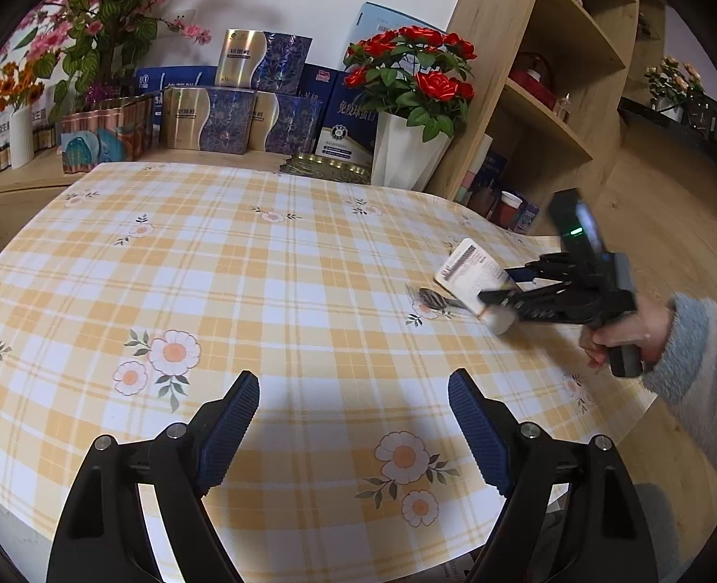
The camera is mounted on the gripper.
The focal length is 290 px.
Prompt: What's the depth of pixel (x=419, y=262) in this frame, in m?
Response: 0.37 m

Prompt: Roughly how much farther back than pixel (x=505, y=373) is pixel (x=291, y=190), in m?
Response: 0.17 m

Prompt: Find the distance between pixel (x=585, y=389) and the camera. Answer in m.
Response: 0.28 m

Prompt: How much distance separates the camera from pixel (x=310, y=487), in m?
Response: 0.13 m

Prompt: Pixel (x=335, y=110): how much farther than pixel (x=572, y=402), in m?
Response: 0.40 m

